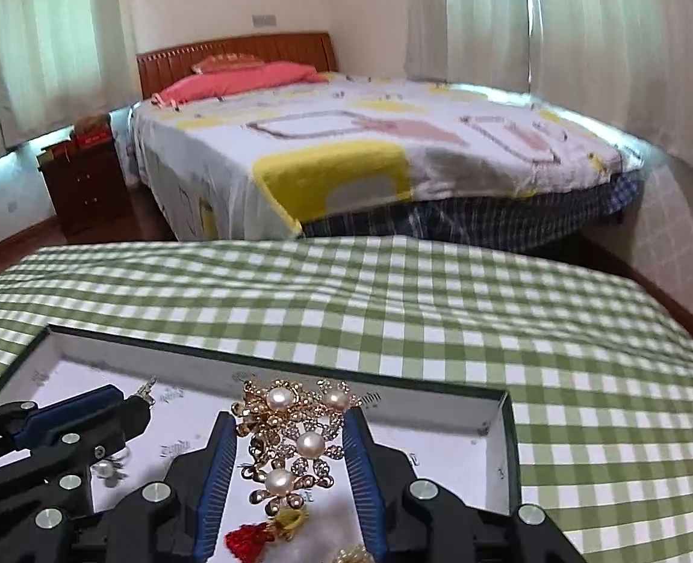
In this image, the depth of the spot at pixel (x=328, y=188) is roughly 447 mm.
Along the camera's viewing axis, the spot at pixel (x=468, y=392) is 182 mm out.
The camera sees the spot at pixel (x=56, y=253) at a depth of 455 mm.
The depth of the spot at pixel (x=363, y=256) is 387 mm.
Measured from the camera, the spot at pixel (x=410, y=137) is 542 mm away.
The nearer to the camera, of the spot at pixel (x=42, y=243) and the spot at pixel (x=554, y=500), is the spot at pixel (x=554, y=500).
